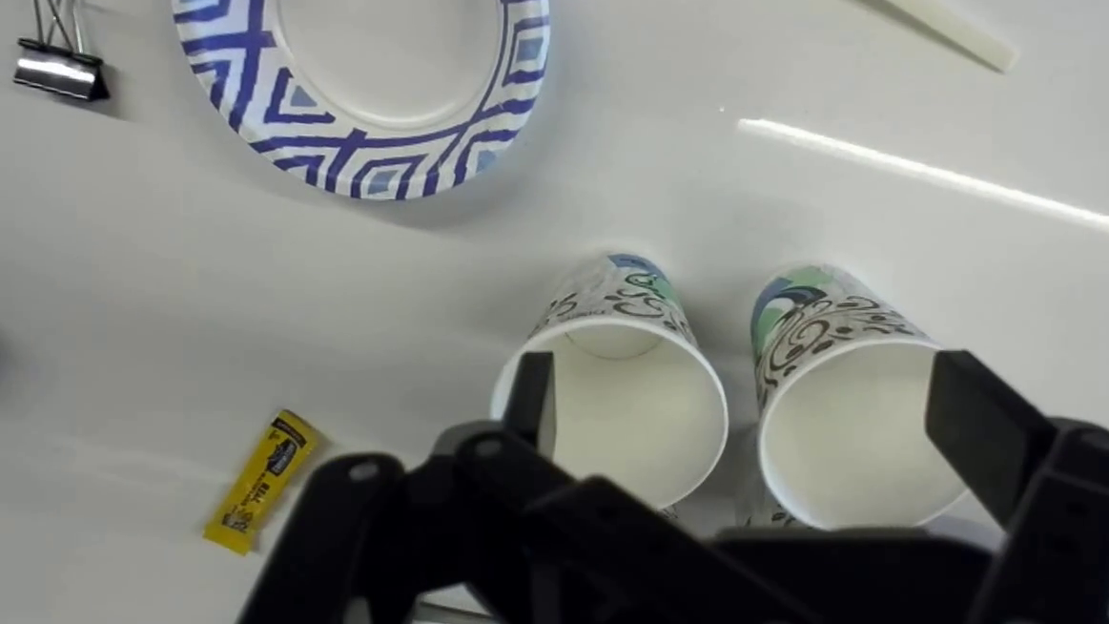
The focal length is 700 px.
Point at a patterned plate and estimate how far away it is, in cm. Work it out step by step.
Pixel: (380, 162)
Edge pixels: (191, 69), (547, 69)
Span in the image = 547 - 191 = 356 px
Actual span ≈ 14.7 cm
Distance = focal length · actual span / span in the image = 700 · 14.7 / 356 = 28.9 cm
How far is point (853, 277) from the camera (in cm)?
34.5
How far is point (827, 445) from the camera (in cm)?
27.2
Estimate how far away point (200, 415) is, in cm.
39.8
